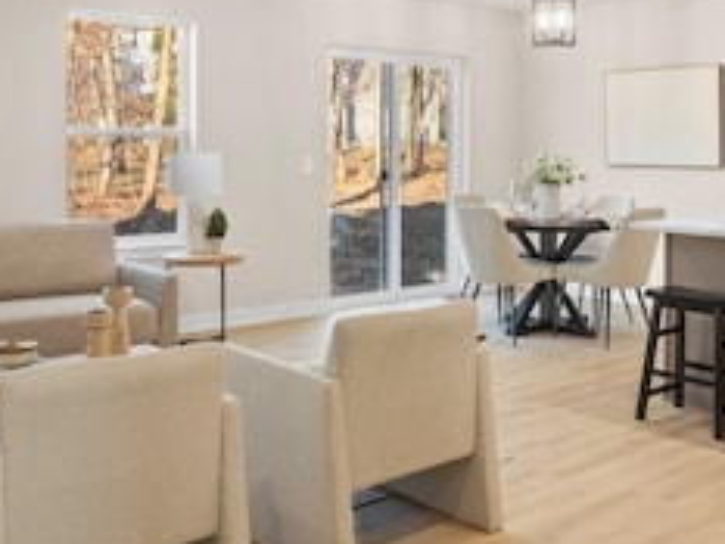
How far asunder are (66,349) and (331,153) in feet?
9.99

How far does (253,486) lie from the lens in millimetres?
3480

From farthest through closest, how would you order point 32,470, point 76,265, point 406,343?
point 76,265 → point 406,343 → point 32,470

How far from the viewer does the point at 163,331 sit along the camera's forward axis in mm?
5849

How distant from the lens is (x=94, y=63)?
21.6 feet

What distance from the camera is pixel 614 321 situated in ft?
24.6

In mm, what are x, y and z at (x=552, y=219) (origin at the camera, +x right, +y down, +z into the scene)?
(1267, -364, 6863)

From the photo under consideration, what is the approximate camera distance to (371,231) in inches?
324

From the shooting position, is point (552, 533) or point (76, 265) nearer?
point (552, 533)

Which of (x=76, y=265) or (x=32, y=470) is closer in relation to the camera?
(x=32, y=470)

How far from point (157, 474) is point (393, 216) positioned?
5.71 m

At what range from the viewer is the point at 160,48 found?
687 centimetres

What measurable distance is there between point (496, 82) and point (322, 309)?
8.53ft

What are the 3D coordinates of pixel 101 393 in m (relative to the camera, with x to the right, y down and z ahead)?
(-0.65, 0.30, 2.62)

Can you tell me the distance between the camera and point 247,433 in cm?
346

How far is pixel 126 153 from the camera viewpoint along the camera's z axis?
22.3ft

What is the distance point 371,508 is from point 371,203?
4579 millimetres

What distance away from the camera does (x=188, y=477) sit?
9.31ft

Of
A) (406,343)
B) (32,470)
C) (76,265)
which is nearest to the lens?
(32,470)

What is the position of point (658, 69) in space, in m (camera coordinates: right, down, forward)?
(2.30, -1.58, 7.91)

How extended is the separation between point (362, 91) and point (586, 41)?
6.38ft

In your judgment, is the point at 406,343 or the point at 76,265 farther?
the point at 76,265

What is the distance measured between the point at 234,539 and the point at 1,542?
0.67m
